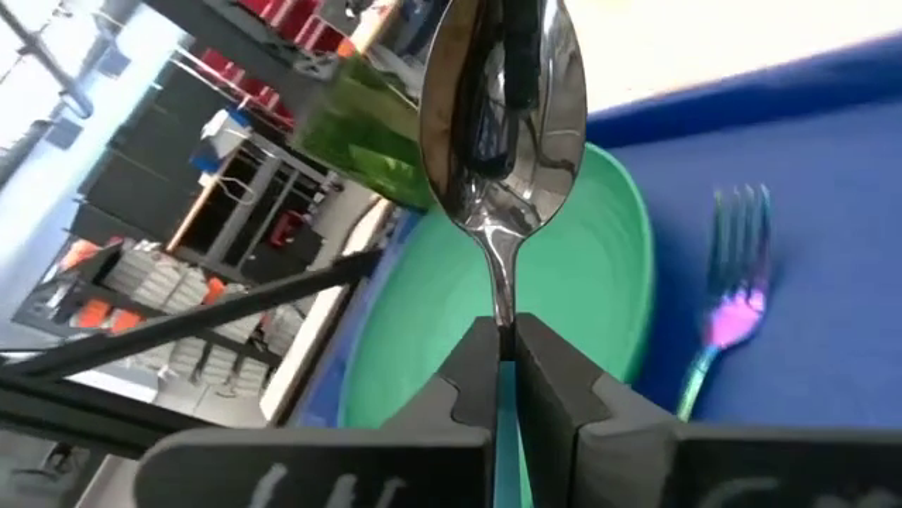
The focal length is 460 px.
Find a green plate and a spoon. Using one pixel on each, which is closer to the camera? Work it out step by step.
Green plate: pixel (584, 263), depth ≈ 26.0 cm
Spoon: pixel (502, 150), depth ≈ 10.4 cm
Depths: 10.4 < 26.0
Answer: spoon
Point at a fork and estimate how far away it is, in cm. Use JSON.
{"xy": [740, 237], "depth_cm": 19.7}
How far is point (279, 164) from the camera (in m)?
3.78
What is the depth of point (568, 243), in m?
0.28
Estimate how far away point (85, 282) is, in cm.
190.8
